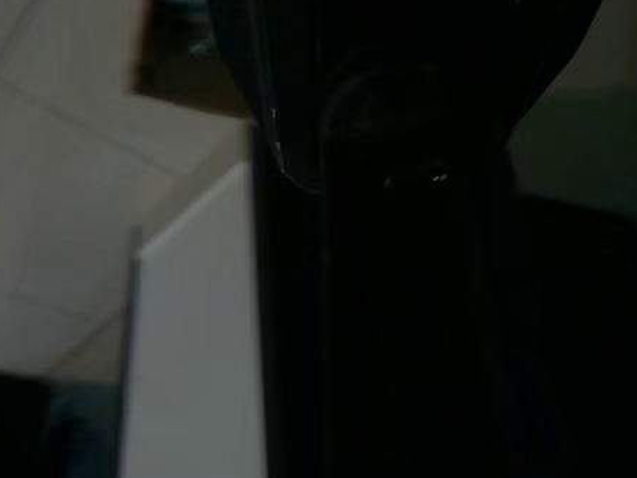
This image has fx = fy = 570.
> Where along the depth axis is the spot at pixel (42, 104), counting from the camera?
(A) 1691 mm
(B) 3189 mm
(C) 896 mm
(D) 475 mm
C
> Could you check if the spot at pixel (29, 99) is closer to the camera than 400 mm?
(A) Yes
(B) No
B
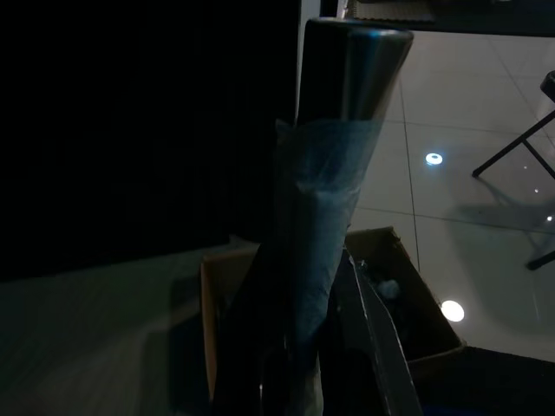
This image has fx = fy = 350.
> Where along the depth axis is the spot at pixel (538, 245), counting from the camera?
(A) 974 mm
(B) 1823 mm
A
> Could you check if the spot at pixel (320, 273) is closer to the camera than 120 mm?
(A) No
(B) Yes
B
